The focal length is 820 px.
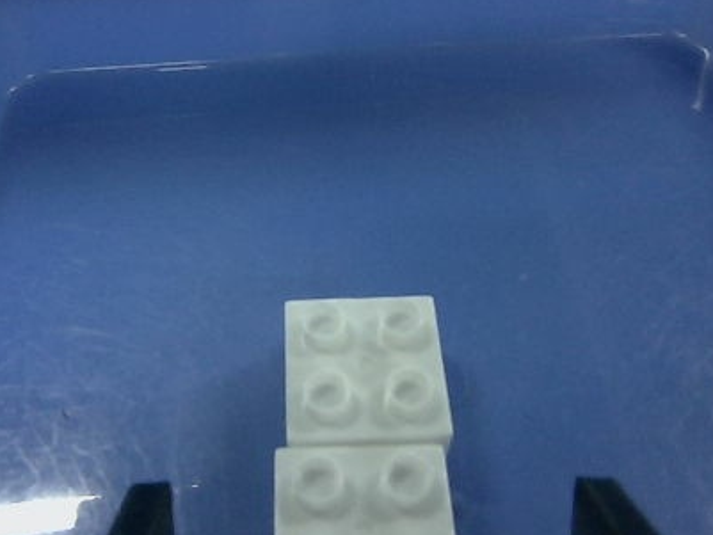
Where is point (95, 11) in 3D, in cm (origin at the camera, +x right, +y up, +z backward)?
(-7.8, 7.6, -23.7)

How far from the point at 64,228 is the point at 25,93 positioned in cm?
5.7

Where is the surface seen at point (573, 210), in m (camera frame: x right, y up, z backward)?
(0.058, 0.015, -0.222)

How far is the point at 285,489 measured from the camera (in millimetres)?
154

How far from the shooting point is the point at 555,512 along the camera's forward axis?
174 mm

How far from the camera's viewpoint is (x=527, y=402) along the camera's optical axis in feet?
0.618

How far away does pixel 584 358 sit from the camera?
0.196 m

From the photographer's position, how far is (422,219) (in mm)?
218

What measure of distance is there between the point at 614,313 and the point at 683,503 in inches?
1.83

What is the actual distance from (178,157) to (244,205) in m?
0.027

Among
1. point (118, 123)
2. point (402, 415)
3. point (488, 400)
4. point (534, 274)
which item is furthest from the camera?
point (118, 123)

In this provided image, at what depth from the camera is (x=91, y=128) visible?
0.771ft

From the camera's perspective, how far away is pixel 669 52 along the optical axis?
0.859 feet

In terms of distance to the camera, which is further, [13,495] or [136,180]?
[136,180]

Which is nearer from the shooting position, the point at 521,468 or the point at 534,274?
the point at 521,468

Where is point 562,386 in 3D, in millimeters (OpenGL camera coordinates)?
(47, -27, -191)

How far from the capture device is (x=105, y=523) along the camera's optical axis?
0.554 feet

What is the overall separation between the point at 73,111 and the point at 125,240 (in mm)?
54

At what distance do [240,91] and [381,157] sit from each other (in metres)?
0.050

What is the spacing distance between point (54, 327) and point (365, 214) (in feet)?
0.274

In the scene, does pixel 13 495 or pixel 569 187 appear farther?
pixel 569 187

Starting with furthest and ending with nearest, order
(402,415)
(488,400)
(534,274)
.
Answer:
(534,274) → (488,400) → (402,415)

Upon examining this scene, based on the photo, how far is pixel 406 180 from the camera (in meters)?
0.227
